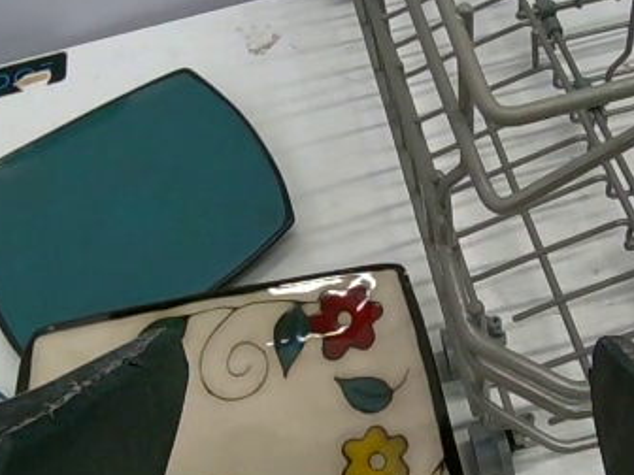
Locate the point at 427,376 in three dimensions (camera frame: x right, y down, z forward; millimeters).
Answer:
(56, 71, 371)

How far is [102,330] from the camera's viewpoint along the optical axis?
1.345ft

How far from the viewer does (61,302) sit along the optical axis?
44.6 cm

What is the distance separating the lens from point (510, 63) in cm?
49.2

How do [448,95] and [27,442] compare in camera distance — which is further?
[448,95]

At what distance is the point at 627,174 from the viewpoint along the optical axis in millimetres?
396

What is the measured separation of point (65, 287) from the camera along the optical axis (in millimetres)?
452

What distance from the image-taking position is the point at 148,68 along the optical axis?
57.9cm

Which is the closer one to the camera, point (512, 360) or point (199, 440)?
point (512, 360)

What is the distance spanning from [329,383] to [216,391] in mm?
58

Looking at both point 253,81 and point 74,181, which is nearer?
point 74,181

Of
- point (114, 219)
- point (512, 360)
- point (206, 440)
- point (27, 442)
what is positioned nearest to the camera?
point (27, 442)

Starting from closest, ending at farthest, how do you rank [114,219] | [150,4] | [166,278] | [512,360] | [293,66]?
[512,360], [166,278], [114,219], [293,66], [150,4]

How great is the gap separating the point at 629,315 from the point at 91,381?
32.4 cm

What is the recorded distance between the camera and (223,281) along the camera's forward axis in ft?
1.405

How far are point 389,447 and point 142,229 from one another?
20.7cm

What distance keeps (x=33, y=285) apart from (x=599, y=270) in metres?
0.327

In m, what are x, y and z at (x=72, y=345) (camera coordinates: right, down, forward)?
(-0.128, 0.058, 0.408)

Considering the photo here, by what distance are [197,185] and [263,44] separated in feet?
0.494

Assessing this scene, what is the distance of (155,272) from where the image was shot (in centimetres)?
44.3

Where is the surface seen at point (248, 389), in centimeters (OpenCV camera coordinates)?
(-3.5, 7.8, 38.6)

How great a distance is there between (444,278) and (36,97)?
440 millimetres

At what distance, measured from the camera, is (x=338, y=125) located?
19.83 inches
